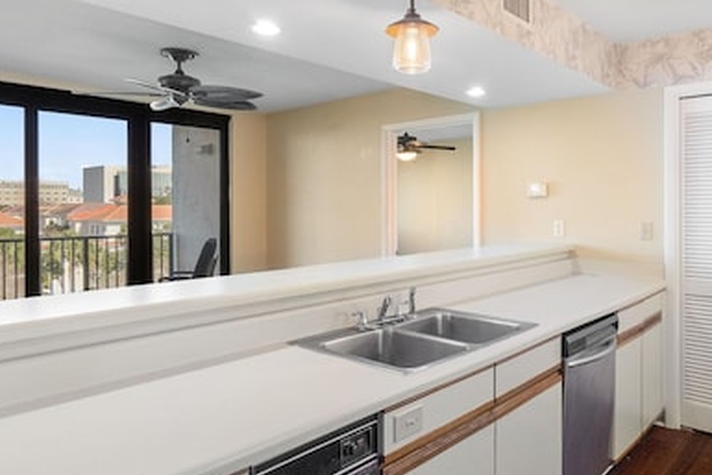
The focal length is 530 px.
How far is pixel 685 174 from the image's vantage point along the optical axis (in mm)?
2991

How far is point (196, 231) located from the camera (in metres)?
6.08

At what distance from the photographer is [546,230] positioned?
3624 mm

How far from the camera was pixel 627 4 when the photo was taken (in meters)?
2.53

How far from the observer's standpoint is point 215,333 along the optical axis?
170cm

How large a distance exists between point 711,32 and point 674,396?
2.18 meters

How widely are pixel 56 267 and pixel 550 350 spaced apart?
15.1ft

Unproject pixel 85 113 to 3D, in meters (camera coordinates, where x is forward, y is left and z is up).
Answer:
(4.98, 2.44, 1.15)

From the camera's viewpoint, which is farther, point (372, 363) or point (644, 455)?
point (644, 455)

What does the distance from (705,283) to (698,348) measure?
39cm

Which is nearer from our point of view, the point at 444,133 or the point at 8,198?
the point at 8,198

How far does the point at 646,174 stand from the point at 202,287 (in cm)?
272

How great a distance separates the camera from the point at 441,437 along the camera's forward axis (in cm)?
157

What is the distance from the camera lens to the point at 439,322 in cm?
231

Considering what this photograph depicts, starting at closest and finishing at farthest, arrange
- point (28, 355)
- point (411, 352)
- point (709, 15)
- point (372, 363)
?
1. point (28, 355)
2. point (372, 363)
3. point (411, 352)
4. point (709, 15)

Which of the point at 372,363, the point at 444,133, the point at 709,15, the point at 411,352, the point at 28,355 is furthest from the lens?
the point at 444,133

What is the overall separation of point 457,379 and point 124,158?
4660mm

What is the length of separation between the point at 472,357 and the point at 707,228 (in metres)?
2.15

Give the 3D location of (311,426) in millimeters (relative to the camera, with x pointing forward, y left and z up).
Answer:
(1229, 93, -419)

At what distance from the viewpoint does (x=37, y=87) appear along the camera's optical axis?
464cm

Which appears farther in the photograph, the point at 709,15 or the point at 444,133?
the point at 444,133

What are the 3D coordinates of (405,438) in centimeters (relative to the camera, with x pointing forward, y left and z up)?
(146, -14, -54)

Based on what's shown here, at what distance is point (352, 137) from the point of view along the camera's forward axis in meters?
5.11
